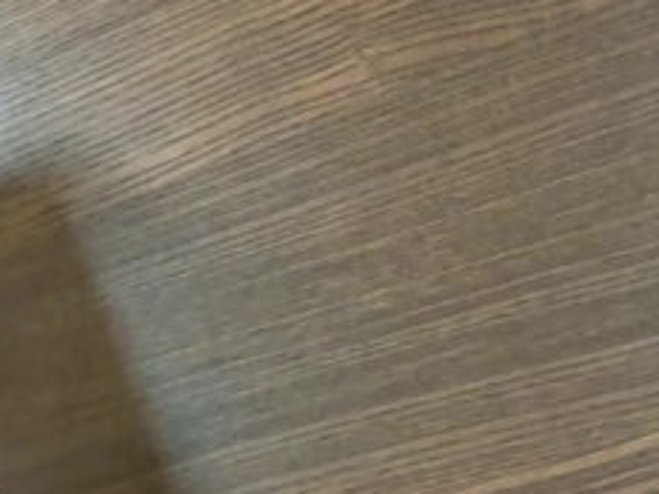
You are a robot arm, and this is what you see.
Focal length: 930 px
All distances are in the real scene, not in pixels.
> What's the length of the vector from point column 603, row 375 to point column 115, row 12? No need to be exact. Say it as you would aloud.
one hundred eighty-three millimetres
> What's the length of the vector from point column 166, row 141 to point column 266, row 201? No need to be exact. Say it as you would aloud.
thirty-seven millimetres
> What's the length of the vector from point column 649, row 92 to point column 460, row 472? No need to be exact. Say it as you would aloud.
one hundred twenty-two millimetres
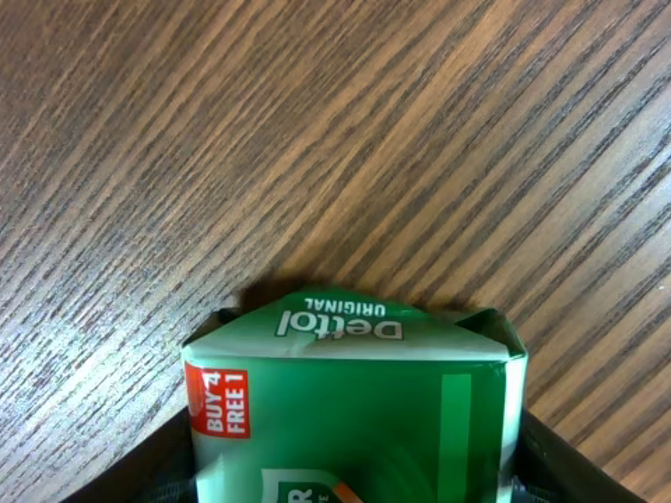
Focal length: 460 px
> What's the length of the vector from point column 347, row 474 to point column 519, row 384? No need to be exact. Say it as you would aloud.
thirty millimetres
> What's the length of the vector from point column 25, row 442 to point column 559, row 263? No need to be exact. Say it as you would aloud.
one hundred twenty-five millimetres
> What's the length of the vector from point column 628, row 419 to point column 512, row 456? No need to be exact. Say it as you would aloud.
thirty-eight millimetres
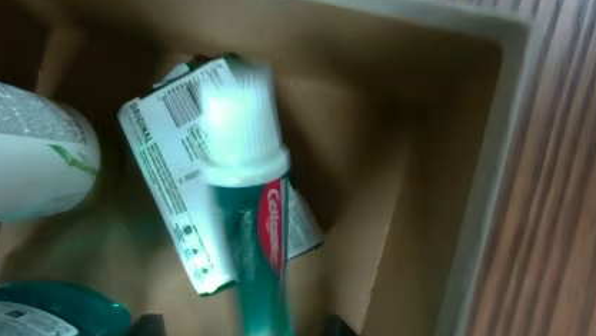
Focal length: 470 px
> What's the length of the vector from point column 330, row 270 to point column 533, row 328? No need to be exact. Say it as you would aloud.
eighty-eight millimetres
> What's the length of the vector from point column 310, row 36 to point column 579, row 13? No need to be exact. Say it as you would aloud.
one hundred thirty-three millimetres
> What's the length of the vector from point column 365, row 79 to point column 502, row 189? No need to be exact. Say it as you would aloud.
seventy-nine millimetres
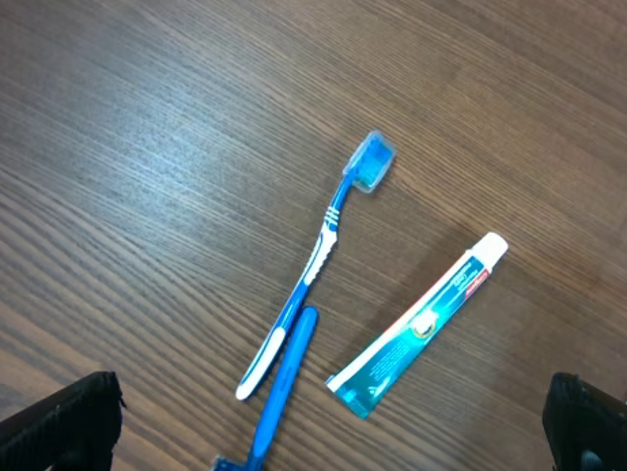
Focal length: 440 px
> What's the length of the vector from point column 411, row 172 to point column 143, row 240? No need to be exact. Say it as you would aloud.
one hundred seventy-eight millimetres
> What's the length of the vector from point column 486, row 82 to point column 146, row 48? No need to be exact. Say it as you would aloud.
two hundred thirty-three millimetres
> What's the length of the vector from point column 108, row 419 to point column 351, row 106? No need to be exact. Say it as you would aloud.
two hundred fifty-one millimetres
